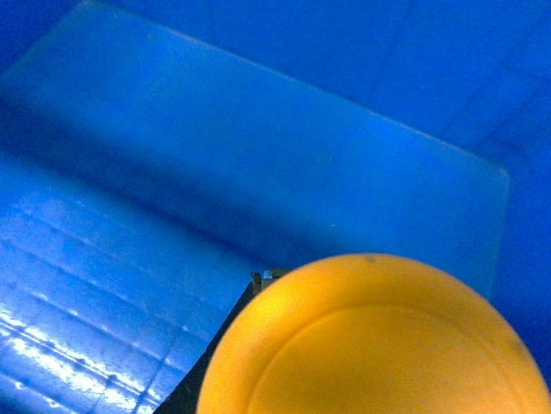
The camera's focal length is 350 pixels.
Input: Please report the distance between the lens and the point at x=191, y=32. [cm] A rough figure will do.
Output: Somewhere near 29 cm.
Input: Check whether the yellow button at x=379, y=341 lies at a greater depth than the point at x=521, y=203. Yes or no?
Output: No
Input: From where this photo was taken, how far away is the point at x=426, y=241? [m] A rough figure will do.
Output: I'd estimate 0.25 m.
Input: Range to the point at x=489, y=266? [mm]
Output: About 243 mm.
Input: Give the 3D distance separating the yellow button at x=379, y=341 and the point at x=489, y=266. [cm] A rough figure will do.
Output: Roughly 22 cm.
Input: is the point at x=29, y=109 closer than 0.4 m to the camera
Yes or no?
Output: Yes
